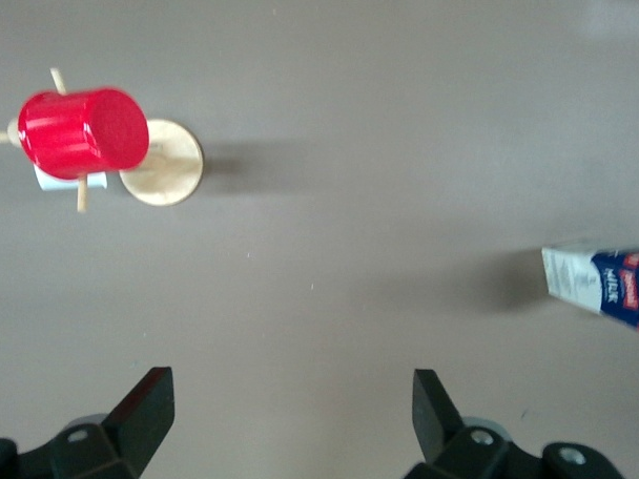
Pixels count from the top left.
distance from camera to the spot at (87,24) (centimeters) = 58.4
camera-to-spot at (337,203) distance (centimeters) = 61.1
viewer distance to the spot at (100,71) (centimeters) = 59.1
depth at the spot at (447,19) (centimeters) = 58.3
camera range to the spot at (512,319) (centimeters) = 62.9
